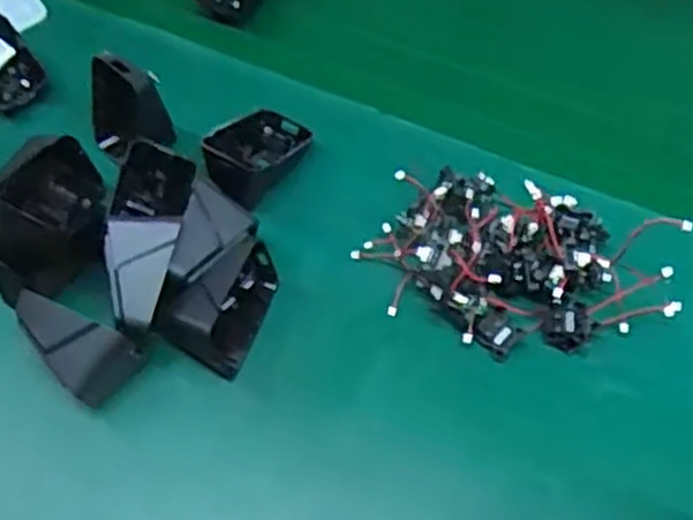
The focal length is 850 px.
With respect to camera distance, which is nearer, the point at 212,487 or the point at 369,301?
the point at 212,487

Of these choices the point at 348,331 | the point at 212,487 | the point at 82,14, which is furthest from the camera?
the point at 82,14

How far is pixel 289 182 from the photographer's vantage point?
0.52m

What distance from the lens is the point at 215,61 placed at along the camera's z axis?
1.849 feet

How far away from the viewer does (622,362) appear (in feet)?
1.51

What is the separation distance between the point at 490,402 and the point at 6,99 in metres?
0.36

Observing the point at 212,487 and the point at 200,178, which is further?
the point at 200,178

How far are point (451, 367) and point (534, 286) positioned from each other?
0.204ft

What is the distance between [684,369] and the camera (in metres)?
0.46

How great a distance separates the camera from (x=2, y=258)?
44.9 centimetres

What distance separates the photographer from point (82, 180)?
0.49 metres

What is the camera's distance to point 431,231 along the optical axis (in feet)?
1.59

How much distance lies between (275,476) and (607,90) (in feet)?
1.12

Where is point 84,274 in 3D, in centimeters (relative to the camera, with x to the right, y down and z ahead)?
(-15.4, 0.9, 49.3)

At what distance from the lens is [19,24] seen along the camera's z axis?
56.3 centimetres

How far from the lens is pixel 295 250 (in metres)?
0.50

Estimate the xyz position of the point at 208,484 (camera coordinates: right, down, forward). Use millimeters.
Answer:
(-72, 117, 432)

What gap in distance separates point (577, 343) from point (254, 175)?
0.21 meters

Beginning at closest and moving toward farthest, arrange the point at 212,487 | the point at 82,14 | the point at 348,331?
the point at 212,487
the point at 348,331
the point at 82,14

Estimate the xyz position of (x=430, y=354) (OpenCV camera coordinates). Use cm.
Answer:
(4.6, 5.2, 46.3)

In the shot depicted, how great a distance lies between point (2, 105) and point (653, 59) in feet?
1.40

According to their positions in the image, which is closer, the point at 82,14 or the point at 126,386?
the point at 126,386

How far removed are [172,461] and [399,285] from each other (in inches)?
6.27
